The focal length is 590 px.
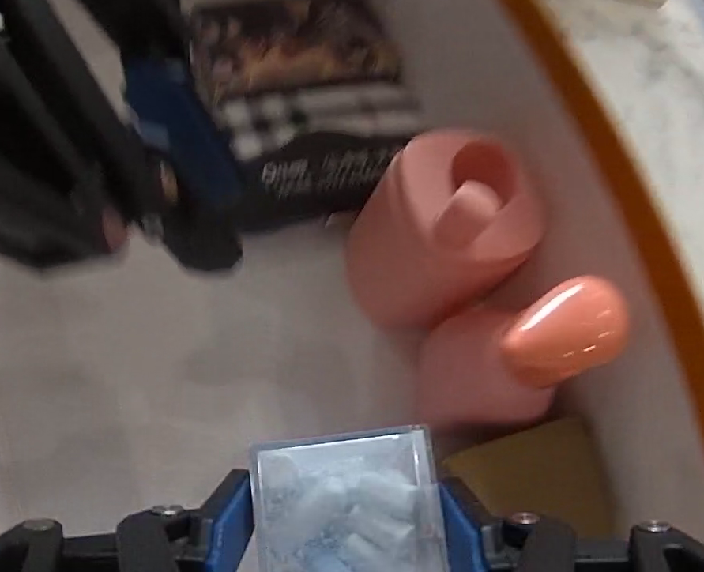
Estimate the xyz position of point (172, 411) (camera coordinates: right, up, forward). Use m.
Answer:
(-0.070, -0.048, 0.218)

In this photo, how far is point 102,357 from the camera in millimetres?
219

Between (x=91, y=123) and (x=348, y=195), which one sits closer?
(x=91, y=123)

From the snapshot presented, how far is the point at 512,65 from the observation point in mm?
204

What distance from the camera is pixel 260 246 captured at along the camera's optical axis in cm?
25.1

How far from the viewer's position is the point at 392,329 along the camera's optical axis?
250 millimetres

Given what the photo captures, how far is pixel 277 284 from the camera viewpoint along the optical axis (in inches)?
9.73

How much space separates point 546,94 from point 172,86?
12.3cm

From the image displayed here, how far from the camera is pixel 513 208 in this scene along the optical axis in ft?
0.656

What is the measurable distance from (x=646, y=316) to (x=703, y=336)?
2.1cm

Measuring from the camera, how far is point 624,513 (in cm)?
18.3

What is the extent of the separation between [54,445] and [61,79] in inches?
6.42

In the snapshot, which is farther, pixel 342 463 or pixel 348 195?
pixel 348 195

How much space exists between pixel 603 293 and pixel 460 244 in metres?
0.048

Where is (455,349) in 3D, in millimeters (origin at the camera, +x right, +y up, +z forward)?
(37, -23, 210)

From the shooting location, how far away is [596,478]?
0.629 feet

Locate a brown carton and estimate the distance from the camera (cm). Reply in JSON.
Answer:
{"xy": [540, 472], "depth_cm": 18.8}

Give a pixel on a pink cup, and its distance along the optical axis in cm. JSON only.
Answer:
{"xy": [437, 227], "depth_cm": 18.6}

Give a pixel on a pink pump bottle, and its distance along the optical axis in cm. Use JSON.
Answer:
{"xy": [556, 330], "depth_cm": 15.4}

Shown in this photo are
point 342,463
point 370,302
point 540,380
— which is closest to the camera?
point 342,463
